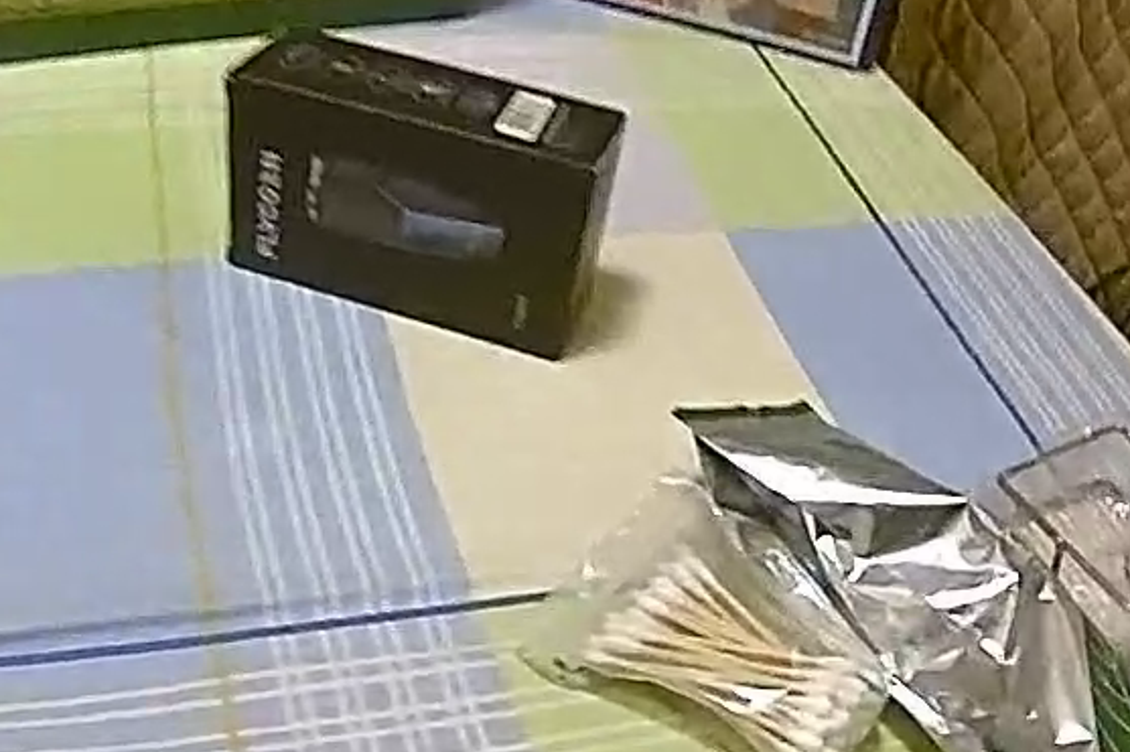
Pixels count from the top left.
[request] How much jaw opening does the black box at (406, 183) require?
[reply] 85 millimetres, roughly.
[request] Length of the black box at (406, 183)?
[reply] close to 128 millimetres
